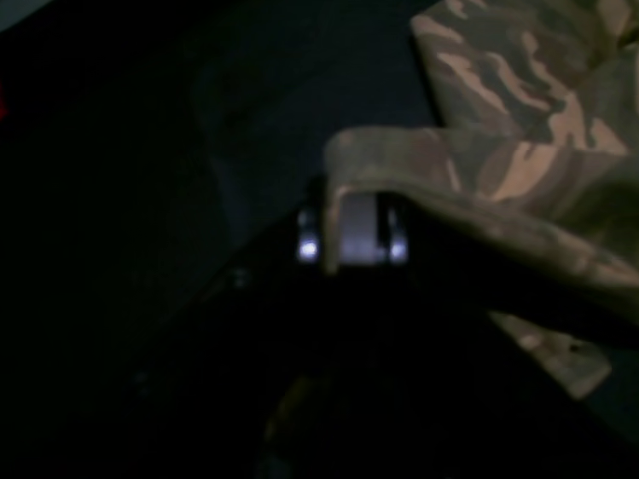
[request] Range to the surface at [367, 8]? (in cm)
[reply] Roughly 34 cm.
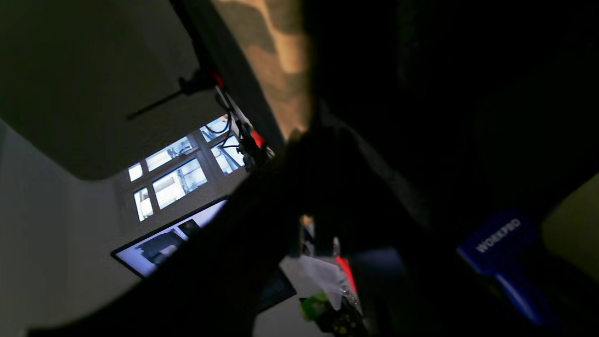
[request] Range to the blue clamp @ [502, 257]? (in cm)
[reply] Roughly 20 cm.
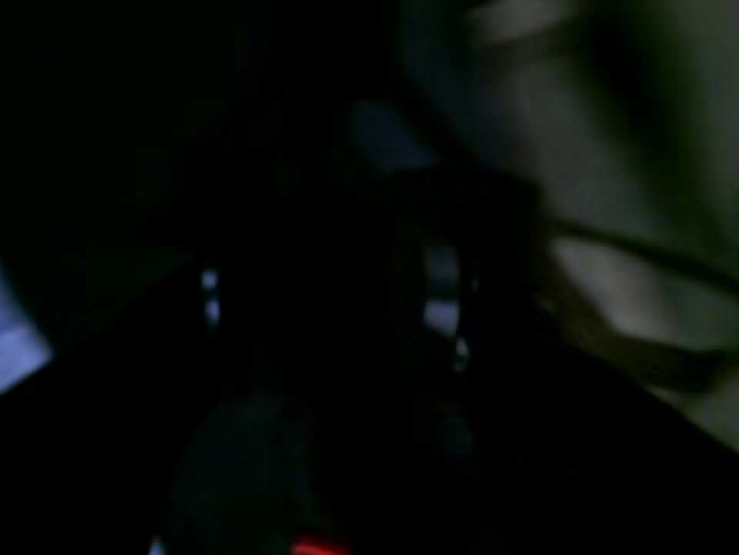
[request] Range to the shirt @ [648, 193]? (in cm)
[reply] Roughly 10 cm.
